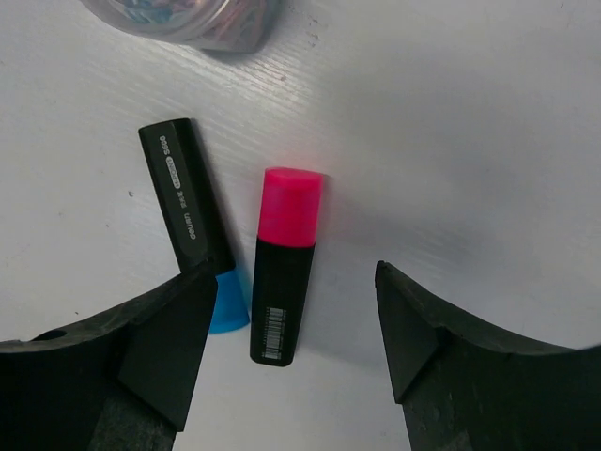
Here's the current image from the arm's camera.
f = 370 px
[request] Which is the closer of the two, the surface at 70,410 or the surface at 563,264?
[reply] the surface at 70,410
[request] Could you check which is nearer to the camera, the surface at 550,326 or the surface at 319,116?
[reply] the surface at 319,116
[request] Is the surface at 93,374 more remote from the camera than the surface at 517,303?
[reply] no
